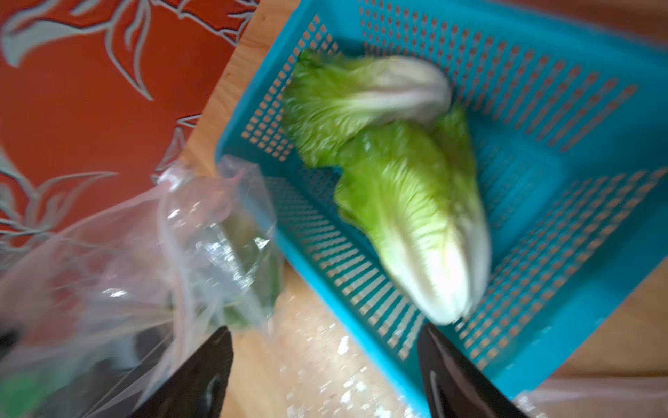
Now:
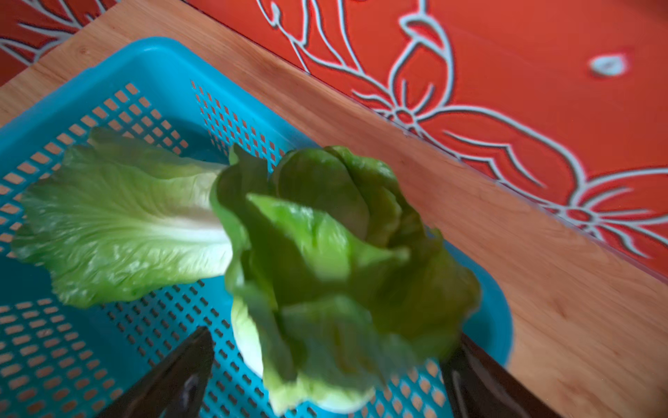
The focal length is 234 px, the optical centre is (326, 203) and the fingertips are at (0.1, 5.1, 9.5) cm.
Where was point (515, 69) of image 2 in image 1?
out of view
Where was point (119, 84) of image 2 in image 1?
[311, 16]
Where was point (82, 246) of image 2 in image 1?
[312, 124]
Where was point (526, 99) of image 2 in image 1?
out of view
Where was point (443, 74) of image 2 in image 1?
out of view
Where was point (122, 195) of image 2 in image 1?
[329, 87]
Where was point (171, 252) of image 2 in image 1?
[363, 121]
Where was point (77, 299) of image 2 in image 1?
[310, 161]
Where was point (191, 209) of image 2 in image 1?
[374, 87]
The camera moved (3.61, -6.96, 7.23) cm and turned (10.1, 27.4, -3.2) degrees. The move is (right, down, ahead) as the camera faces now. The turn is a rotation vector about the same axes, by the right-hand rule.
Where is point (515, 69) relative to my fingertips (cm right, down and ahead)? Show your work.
Match in image 1: out of view, so can't triangulate
Depth by eye: about 20.9 cm
Right of the camera: about 16.9 cm
Down from the camera: about -11.2 cm
Offset = (right, down, depth) - fingertips = (16.9, -11.2, 20.9) - (0.1, 5.1, 9.5) = (16.8, -16.3, 11.4) cm
If I closed now, would that point be between the fingertips? no
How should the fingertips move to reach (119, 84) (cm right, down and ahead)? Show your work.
Match in image 1: (311, 16)
Lens distortion: small
Without the rotation = (311, 16) rotated by (-10.1, -27.4, 3.2) degrees = (205, 52)
Parallax in x = 205 - 119 = 86 px
Pixels from centre = 205 - 326 = -121 px
Depth = (focal length * move right - pixels from centre * move ahead) / parallax = (234 * 3.61 - (-121) * 7.23) / 86 = (844.74 - (-874.83)) / 86 = 1719.57 / 86 = 20.0 cm
Right of the camera: about -17.7 cm
Down from the camera: about -9.5 cm
Offset = (right, down, depth) - fingertips = (-17.7, -9.5, 20.0) - (0.1, 5.1, 9.5) = (-17.8, -14.6, 10.5) cm
If I closed now, would that point be between the fingertips? no
